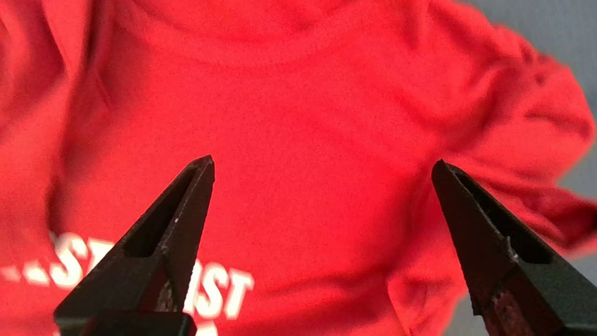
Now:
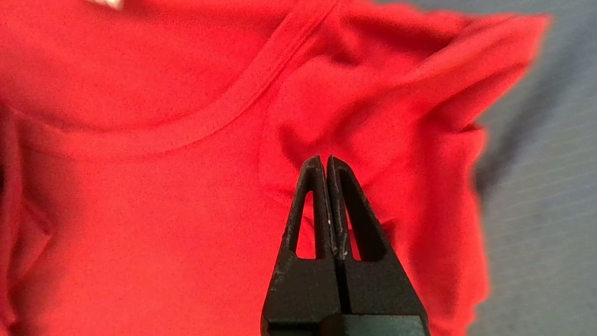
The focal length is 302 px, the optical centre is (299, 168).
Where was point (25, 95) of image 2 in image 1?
out of view
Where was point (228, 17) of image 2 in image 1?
out of view
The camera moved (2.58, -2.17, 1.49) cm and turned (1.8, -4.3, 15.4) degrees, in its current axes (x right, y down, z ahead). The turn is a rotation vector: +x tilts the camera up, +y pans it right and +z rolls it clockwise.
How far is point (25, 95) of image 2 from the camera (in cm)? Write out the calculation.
In image 1: out of view, so can't triangulate
Estimated depth ≈ 14.2 cm
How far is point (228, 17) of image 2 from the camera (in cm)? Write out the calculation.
In image 1: out of view, so can't triangulate
Estimated depth ≈ 14.4 cm
